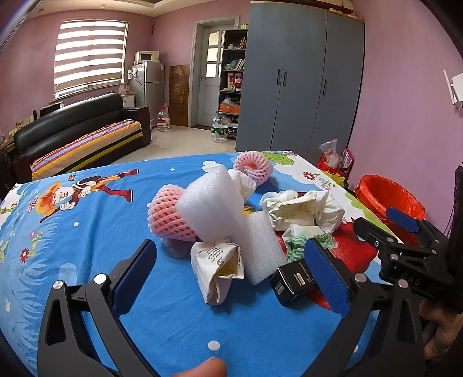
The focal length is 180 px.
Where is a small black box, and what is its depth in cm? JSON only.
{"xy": [293, 280], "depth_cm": 17.0}
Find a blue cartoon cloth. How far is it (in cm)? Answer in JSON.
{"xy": [103, 225], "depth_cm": 25.6}
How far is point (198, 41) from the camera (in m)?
2.288
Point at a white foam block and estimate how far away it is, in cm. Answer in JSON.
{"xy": [211, 204], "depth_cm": 17.5}
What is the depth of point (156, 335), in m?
0.133
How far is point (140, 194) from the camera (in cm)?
34.4
